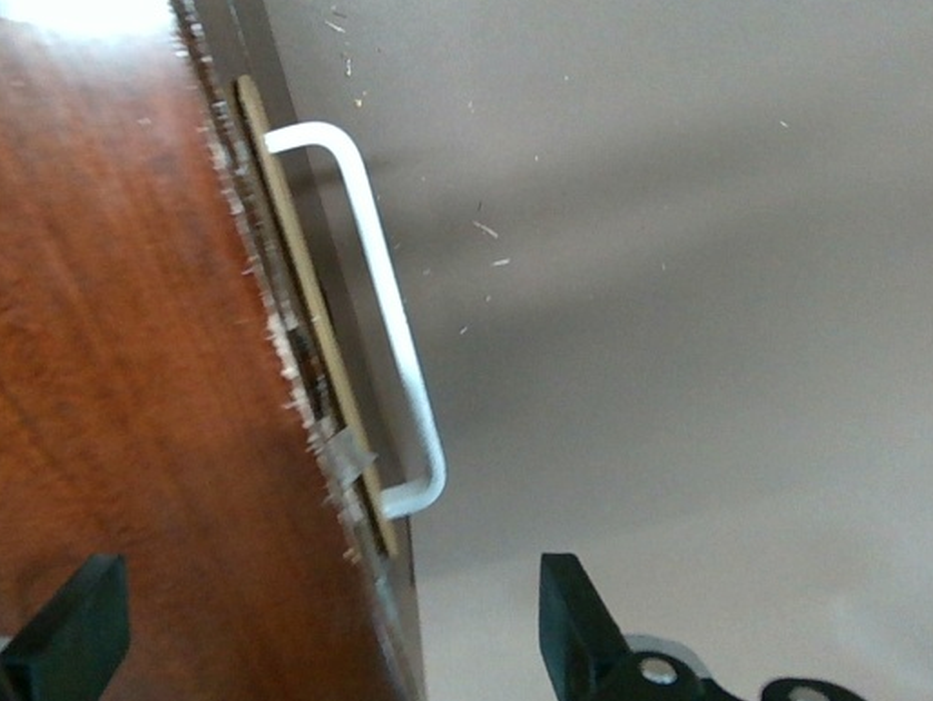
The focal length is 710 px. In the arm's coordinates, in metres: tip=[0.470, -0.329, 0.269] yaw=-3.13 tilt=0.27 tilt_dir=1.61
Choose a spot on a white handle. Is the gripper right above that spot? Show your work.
White handle: pixel (405, 498)
Where the gripper would land: (348, 360)
Offset right in the picture ≈ 0.022 m
Offset up in the picture ≈ -0.062 m
Picture right, in the arm's axes = (cos(yaw), sin(yaw)) = (cos(-3.13), sin(-3.13)) = (-1.000, -0.012)
Picture up, in the arm's axes = (-sin(yaw), cos(yaw)) = (0.012, -1.000)
Move = offset right * picture right + offset up * picture up = 0.022 * (-1.000, -0.012) + (-0.062) * (0.012, -1.000) = (-0.023, 0.062) m
New position = tip + move = (0.470, -0.329) + (-0.023, 0.062) = (0.447, -0.267) m
Length of the move = sqrt((-0.023)^2 + 0.062^2) = 0.066 m
Lined up (within 0.02 m)? 0.066 >= 0.02, so no
